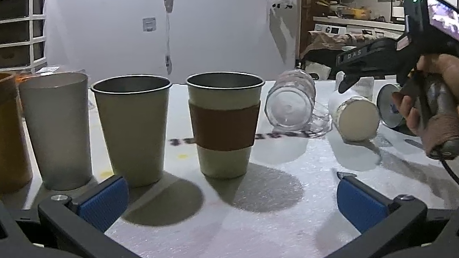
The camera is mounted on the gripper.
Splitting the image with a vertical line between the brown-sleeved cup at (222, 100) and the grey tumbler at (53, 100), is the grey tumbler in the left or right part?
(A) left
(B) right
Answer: A
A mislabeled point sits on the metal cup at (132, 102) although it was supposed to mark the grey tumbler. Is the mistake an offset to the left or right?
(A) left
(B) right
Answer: B
